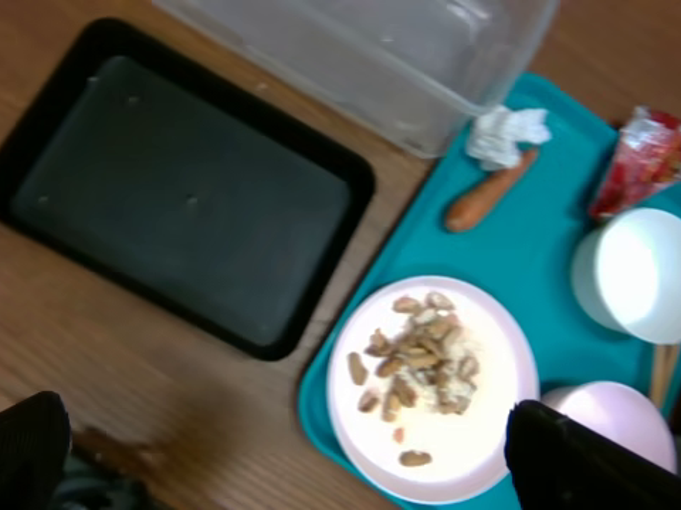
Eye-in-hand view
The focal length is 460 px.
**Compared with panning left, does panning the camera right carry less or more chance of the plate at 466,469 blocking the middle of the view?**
more

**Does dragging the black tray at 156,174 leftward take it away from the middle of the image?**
yes

